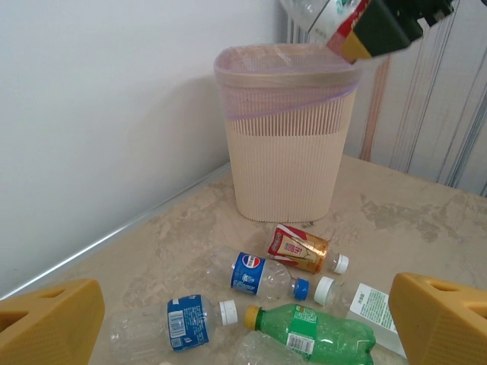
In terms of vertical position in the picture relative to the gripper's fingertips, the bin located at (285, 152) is further up.
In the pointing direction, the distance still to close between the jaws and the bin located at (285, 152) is 0.382 m.
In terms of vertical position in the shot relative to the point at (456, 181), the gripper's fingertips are further down.
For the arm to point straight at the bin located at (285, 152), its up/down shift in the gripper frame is 0.098 m down.
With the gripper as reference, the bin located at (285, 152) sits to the right.
